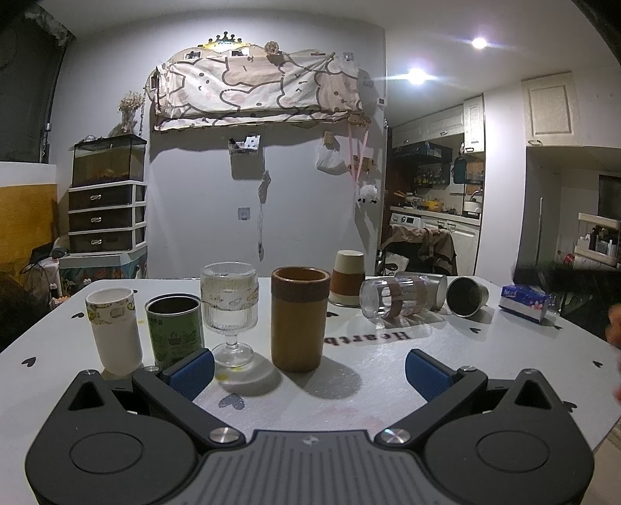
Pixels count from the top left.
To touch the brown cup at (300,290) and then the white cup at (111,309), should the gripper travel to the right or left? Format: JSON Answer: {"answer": "left"}
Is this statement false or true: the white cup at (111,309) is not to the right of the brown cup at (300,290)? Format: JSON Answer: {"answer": "true"}
